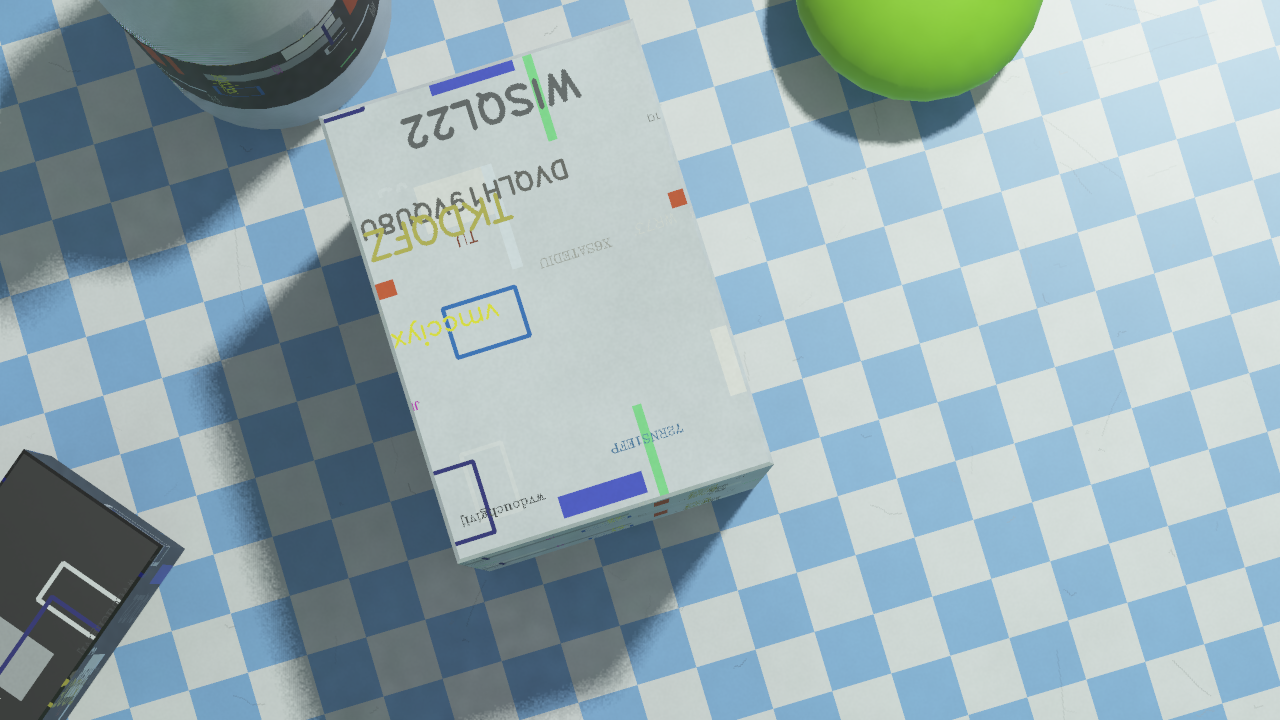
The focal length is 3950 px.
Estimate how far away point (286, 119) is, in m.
0.957
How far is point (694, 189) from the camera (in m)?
0.971
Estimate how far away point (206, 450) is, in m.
0.967
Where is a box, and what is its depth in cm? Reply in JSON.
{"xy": [548, 298], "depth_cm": 80.9}
